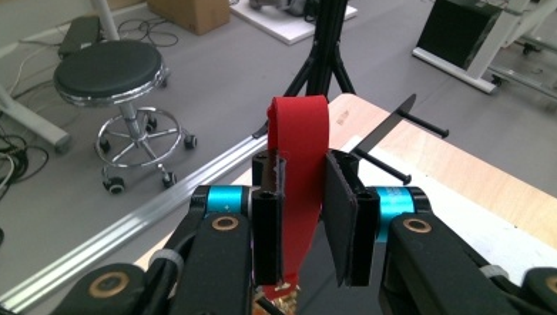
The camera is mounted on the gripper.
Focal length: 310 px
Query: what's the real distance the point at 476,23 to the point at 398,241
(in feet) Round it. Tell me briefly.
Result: roughly 7ft
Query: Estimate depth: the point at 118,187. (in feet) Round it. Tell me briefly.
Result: It's about 4ft away.
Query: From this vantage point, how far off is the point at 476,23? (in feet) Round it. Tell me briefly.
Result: Its depth is about 5ft.
